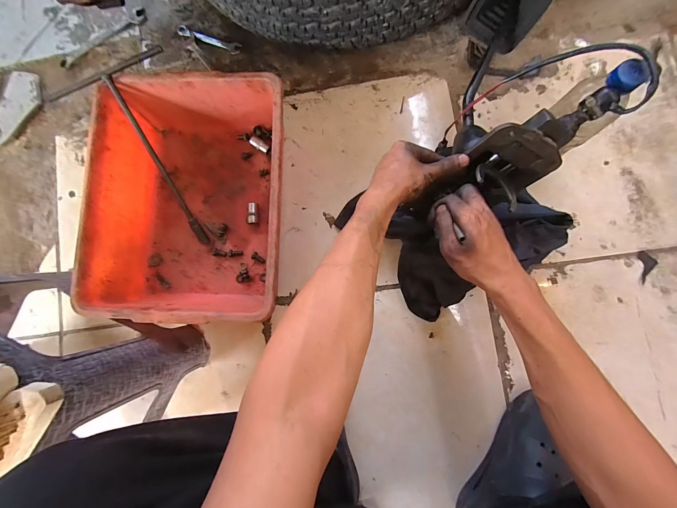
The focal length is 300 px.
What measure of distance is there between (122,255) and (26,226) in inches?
10.92

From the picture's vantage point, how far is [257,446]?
0.566 feet

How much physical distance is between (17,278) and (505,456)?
77.2 cm

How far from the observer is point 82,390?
1.078ft

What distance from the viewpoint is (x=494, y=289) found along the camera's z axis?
1.042 feet

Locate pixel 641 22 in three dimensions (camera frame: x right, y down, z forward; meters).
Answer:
(0.557, -0.426, 0.550)

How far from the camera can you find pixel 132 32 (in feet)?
2.013

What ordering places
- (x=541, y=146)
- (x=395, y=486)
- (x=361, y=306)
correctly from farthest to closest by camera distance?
(x=395, y=486) > (x=541, y=146) > (x=361, y=306)

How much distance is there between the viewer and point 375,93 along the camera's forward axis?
578 millimetres

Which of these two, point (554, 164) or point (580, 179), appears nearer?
point (554, 164)

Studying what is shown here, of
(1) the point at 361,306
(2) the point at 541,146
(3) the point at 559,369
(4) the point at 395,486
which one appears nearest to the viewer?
(1) the point at 361,306

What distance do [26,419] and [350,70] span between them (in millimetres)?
650

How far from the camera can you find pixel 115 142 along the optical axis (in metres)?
0.506

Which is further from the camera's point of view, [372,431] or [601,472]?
[372,431]

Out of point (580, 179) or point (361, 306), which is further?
point (580, 179)

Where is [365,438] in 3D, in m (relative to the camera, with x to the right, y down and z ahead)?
(0.047, 0.325, 0.527)

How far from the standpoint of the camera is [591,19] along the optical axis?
54.8 centimetres

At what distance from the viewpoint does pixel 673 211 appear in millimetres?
517

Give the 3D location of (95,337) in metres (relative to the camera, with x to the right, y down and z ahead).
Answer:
(-0.458, 0.158, 0.562)

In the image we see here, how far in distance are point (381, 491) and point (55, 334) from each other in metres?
0.677

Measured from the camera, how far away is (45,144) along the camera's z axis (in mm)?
622

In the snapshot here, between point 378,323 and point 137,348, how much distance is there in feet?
1.238

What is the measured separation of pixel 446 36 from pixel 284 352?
2.082ft
